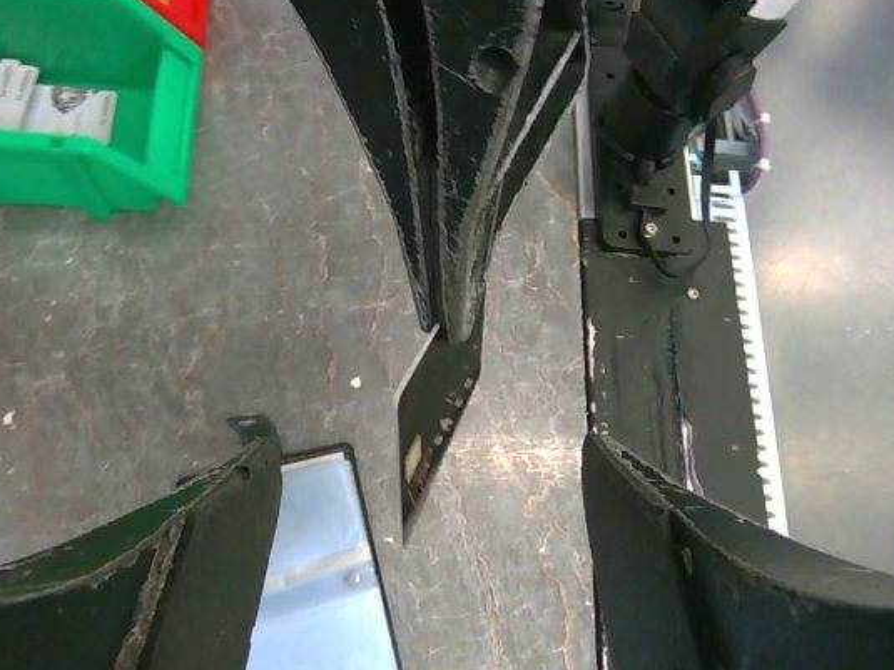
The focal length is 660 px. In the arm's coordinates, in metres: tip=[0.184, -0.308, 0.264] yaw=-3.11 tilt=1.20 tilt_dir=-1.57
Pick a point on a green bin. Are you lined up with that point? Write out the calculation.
Green bin: at (44, 181)
Where the gripper would land if lowered straight down: (422, 472)
Offset right in the image ≈ -0.217 m
Offset up in the image ≈ 0.206 m
Image right, in the arm's axes = (cos(yaw), sin(yaw)) = (cos(-3.11), sin(-3.11)) = (-1.000, -0.032)
Image up, in the arm's axes = (-sin(yaw), cos(yaw)) = (0.032, -1.000)
Move = offset right × image right + offset up × image up = -0.217 × (-1.000, -0.032) + 0.206 × (0.032, -1.000) = (0.224, -0.199) m
New position = tip + move = (0.184, -0.308) + (0.224, -0.199) = (0.408, -0.507) m
Distance to move = √(0.224² + (-0.199)²) = 0.300 m
Lined up (within 0.02 m)? 0.300 ≥ 0.02, so no
